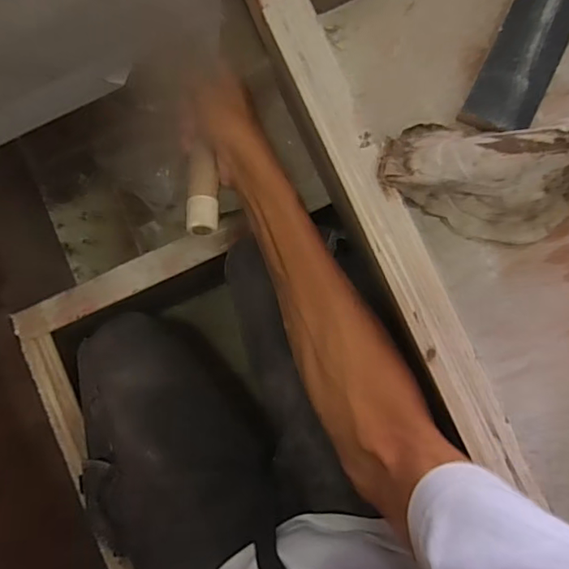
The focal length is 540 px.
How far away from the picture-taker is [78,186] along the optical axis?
82.3 cm

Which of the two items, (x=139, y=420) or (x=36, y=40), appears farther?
(x=139, y=420)

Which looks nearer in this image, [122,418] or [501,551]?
[501,551]

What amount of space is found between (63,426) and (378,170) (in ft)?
1.464

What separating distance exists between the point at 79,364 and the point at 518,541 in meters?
0.489

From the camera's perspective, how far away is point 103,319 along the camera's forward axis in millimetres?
606

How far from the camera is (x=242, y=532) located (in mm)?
486

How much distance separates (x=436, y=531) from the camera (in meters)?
0.283

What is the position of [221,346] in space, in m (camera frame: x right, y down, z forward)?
(-0.063, 0.062, 0.545)

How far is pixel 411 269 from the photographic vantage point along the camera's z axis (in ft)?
1.252

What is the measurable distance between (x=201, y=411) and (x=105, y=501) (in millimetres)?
130

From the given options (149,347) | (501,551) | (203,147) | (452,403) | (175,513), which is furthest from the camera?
(149,347)

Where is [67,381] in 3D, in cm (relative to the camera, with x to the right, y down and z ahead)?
(-24.0, 10.8, 60.5)

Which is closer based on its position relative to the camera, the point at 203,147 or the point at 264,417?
the point at 203,147

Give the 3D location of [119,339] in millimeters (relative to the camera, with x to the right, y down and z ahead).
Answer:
(-178, 60, 587)

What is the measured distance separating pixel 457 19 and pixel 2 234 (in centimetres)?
57.7

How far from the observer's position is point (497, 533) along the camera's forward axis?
260 millimetres

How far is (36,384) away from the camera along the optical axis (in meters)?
0.605

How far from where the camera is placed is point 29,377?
599mm

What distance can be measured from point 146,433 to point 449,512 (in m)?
0.334

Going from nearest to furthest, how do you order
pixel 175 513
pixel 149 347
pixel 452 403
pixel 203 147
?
pixel 452 403 → pixel 203 147 → pixel 175 513 → pixel 149 347

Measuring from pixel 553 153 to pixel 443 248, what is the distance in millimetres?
102

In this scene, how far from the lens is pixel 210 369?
0.540 meters
